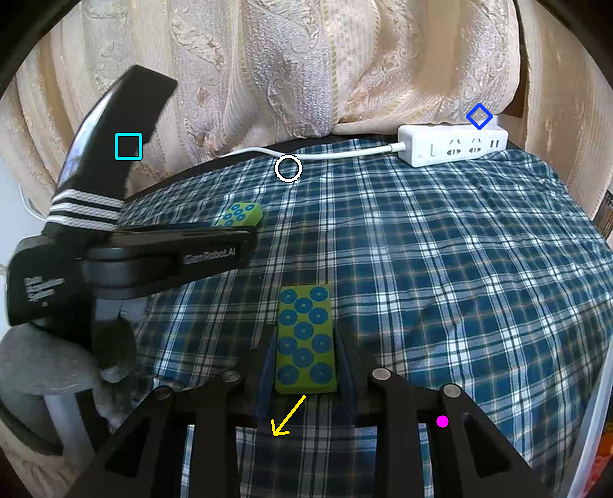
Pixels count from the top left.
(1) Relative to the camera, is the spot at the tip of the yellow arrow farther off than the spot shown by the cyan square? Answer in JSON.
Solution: {"result": true}
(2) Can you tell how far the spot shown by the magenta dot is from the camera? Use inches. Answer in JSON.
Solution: {"result_in": 2.1}
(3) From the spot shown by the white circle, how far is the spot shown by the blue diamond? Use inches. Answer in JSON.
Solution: {"result_in": 10.1}
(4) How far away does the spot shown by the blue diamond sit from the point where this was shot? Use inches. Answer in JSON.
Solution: {"result_in": 7.2}
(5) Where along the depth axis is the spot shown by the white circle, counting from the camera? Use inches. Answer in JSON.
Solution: {"result_in": 11.0}
